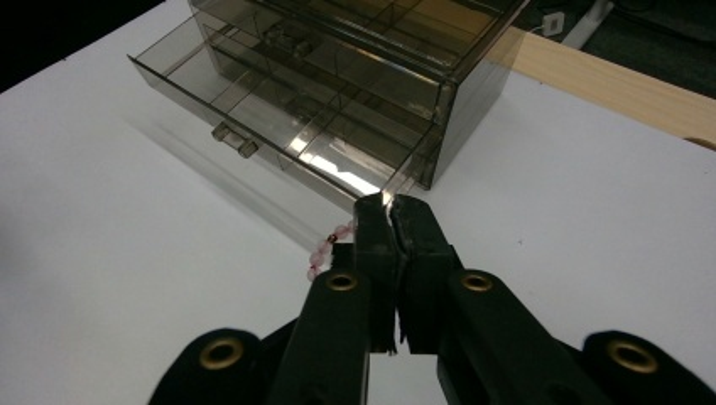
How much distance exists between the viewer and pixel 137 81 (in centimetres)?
35.6

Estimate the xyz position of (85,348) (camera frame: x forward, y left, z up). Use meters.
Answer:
(0.226, 0.169, -0.091)

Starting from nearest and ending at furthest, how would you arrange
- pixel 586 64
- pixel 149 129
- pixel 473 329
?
1. pixel 473 329
2. pixel 149 129
3. pixel 586 64

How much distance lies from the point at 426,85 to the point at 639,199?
0.638 ft

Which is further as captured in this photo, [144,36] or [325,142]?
[144,36]

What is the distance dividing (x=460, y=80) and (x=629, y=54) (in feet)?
5.33

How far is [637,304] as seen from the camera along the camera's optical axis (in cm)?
23.0

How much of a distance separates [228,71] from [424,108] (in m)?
0.21

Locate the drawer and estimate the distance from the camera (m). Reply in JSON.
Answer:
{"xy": [279, 108], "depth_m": 0.327}

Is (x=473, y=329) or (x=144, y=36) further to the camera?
(x=144, y=36)

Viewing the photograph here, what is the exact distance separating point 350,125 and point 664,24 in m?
1.85

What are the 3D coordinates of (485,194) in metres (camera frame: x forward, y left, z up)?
(0.275, -0.096, 0.005)

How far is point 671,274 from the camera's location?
240mm

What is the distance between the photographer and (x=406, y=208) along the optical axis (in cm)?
9.7

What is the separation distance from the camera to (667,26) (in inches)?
57.82

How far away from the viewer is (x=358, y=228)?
0.09 meters

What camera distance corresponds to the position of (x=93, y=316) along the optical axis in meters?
0.24

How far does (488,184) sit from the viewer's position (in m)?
0.28
